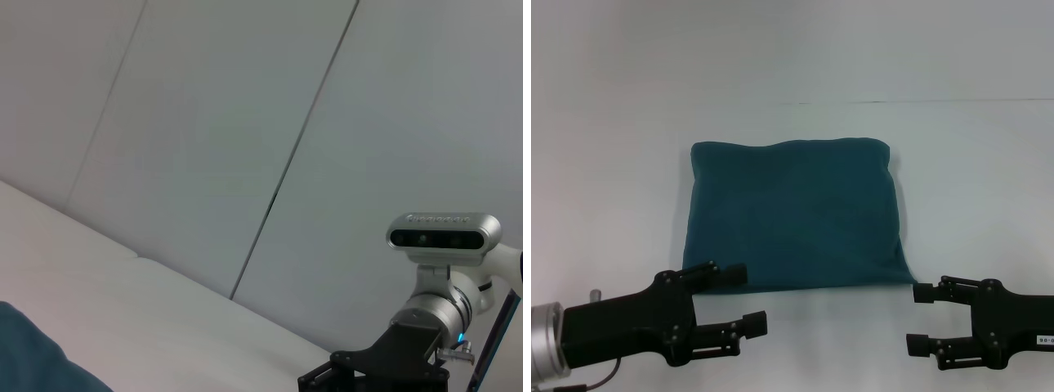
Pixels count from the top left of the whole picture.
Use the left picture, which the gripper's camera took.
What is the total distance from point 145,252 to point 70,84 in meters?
0.38

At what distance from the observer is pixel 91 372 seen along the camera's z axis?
0.47m

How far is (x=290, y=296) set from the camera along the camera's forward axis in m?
0.88

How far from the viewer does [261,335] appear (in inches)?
30.40

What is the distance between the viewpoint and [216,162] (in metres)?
0.92

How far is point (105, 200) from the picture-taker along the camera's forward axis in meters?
0.98

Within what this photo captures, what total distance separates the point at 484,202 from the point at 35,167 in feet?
2.78

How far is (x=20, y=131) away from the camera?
1.03 metres

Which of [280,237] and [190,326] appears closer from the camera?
[190,326]

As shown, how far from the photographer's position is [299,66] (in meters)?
0.89

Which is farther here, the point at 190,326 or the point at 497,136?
the point at 497,136

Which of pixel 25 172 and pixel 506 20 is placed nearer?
pixel 506 20

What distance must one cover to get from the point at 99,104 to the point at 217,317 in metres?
0.50

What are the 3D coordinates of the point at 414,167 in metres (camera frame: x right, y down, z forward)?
(0.265, -0.053, 0.834)

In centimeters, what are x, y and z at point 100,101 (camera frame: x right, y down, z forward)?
(-30.8, -19.3, 99.1)

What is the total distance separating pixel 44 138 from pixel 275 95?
48.5 centimetres

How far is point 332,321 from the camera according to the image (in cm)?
85.8
